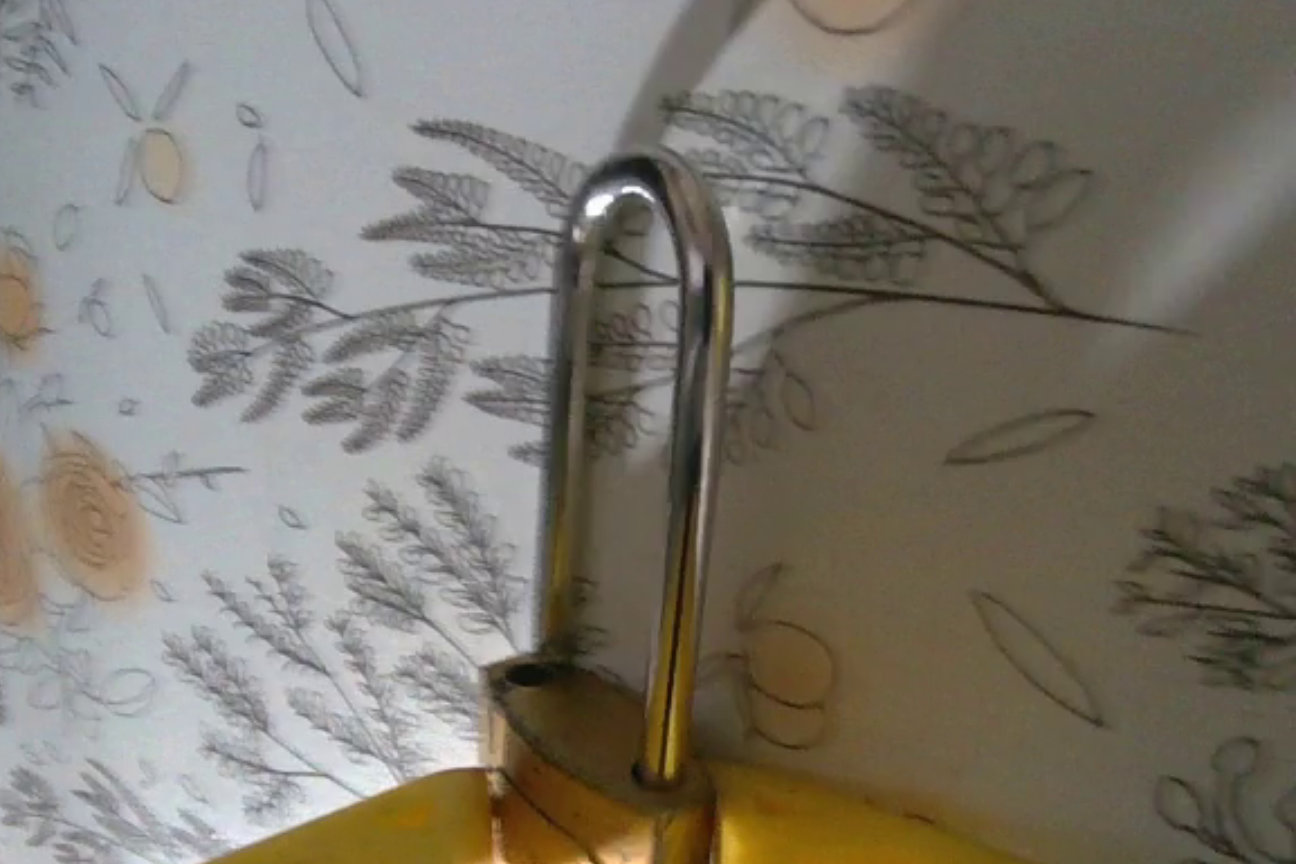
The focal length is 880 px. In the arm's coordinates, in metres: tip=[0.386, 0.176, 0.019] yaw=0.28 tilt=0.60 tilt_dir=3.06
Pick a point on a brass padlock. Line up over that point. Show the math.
Brass padlock: pixel (582, 770)
Where the gripper would land: (594, 808)
Gap right in the image ≈ 0.003 m
Gap up in the image ≈ 0.011 m
Image right, in the arm's axes = (cos(yaw), sin(yaw)) = (cos(0.28), sin(0.28)) = (0.961, 0.276)
Image up, in the arm's axes = (-sin(yaw), cos(yaw)) = (-0.276, 0.961)
Move = gap right * image right + gap up * image up = 0.003 * (0.961, 0.276) + 0.011 * (-0.276, 0.961) = (0.000, 0.011) m
Target = tip + move = (0.386, 0.176) + (0.000, 0.011) = (0.386, 0.187) m
Distance to move = sqrt(0.000^2 + 0.011^2) = 0.011 m
Lined up already (within 0.02 m)? 0.011 < 0.02, so yes
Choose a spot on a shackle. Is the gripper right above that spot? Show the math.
Shackle: pixel (697, 387)
Where the gripper would land: (594, 808)
Gap right in the image ≈ 0.013 m
Gap up in the image ≈ 0.046 m
Image right, in the arm's axes = (cos(yaw), sin(yaw)) = (cos(0.28), sin(0.28)) = (0.961, 0.276)
Image up, in the arm's axes = (-sin(yaw), cos(yaw)) = (-0.276, 0.961)
Move = gap right * image right + gap up * image up = 0.013 * (0.961, 0.276) + 0.046 * (-0.276, 0.961) = (0.000, 0.048) m
Target = tip + move = (0.386, 0.176) + (0.000, 0.048) = (0.386, 0.224) m
Distance to move = sqrt(0.000^2 + 0.048^2) = 0.048 m
Lined up (within 0.02 m)? 0.048 >= 0.02, so no
